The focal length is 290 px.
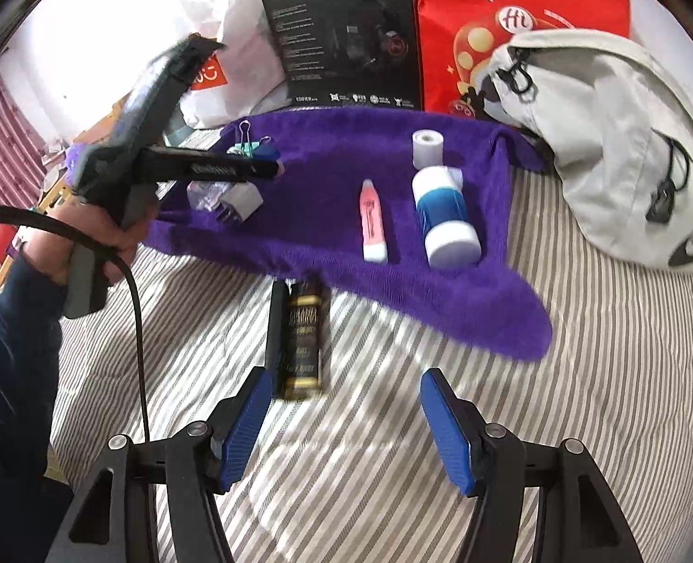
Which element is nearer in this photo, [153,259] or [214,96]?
[153,259]

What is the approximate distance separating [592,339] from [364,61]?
38.1 centimetres

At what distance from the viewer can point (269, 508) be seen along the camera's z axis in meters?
0.127

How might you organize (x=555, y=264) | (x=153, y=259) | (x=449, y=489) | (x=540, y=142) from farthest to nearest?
(x=153, y=259)
(x=540, y=142)
(x=555, y=264)
(x=449, y=489)

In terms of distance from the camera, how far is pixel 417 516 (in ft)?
0.373

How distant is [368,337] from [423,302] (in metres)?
0.043

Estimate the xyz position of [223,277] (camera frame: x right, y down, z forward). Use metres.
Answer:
(-0.104, -0.004, 0.230)

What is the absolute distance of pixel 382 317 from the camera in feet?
0.604

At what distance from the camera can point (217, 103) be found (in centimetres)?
36.8

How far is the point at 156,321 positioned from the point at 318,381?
169 mm

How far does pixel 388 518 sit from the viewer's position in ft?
0.380

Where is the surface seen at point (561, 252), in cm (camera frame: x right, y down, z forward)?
(17.4, -2.6, 18.6)

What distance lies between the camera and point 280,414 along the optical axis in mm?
160

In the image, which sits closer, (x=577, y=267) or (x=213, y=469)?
(x=213, y=469)

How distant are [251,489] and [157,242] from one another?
241 millimetres

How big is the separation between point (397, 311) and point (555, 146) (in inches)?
7.00

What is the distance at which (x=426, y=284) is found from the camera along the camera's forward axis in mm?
151

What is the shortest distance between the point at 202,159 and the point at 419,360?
0.608ft

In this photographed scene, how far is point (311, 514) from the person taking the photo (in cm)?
12.2

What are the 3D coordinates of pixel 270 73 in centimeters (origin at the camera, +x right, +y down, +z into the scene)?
(-11.5, -32.2, 34.7)

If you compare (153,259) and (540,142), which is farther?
(153,259)

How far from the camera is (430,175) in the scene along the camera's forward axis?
195mm

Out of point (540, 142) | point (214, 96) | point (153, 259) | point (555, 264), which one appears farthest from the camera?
point (214, 96)
